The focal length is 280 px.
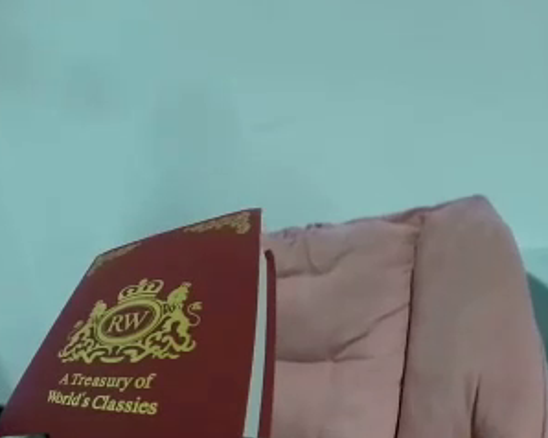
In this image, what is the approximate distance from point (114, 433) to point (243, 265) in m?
0.096

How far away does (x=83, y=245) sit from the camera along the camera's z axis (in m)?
0.823

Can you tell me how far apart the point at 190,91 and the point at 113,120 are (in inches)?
10.03

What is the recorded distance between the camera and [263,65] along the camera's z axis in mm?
700

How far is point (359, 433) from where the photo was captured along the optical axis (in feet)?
1.177

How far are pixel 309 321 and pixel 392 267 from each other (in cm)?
15.0

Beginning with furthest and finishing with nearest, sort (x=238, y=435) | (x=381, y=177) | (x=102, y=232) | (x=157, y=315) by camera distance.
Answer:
(x=102, y=232) → (x=381, y=177) → (x=157, y=315) → (x=238, y=435)

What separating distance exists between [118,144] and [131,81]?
18.7 cm

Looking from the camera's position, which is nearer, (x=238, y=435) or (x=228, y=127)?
(x=238, y=435)

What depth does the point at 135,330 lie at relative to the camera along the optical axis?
108mm

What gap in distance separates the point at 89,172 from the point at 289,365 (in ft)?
2.679

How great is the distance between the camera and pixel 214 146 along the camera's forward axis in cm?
73.6

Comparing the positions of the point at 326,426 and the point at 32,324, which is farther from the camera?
the point at 32,324

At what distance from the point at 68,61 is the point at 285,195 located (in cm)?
81.4

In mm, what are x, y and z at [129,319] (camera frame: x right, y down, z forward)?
(-65, 46, 112)

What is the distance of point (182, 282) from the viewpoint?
12.9cm

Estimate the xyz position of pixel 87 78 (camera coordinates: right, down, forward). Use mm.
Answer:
(-522, -491, 755)

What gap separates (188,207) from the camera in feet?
2.497

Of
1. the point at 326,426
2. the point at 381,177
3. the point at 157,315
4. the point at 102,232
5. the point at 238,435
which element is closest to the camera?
the point at 238,435

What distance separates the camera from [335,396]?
40.4 centimetres

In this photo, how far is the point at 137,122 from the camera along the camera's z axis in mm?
755

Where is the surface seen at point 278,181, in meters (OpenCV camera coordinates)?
(0.012, -0.090, 0.724)

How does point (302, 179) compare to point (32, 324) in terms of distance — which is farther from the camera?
point (32, 324)
